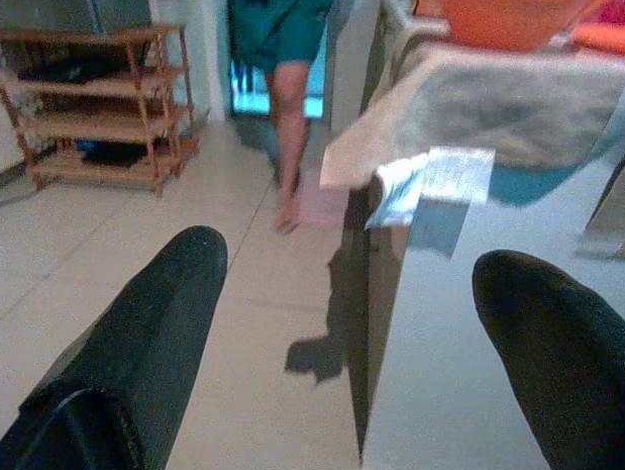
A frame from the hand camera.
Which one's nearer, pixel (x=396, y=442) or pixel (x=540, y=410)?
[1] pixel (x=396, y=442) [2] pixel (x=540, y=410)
2
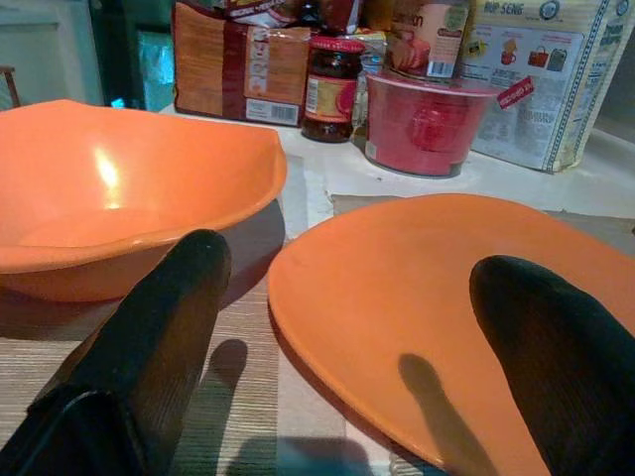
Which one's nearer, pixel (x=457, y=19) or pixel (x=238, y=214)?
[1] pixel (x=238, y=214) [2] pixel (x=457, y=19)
1
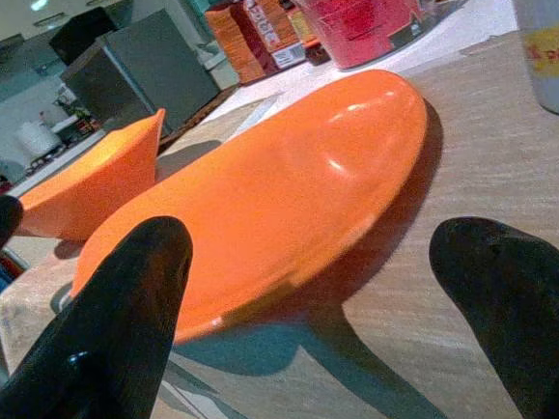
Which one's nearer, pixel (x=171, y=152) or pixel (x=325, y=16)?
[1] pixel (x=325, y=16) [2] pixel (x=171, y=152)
1
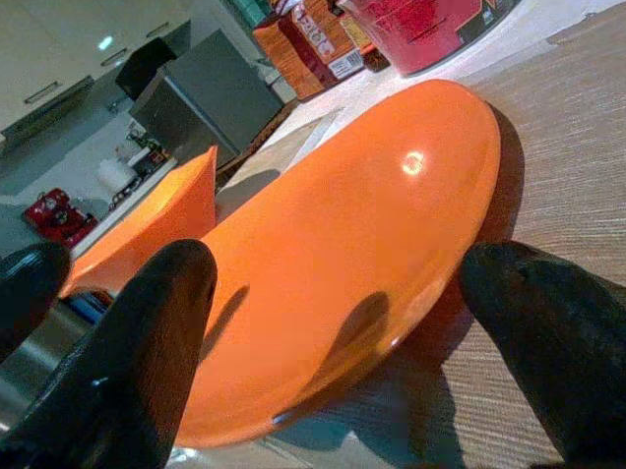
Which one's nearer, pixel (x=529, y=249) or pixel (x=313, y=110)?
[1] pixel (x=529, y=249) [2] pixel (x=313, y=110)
1
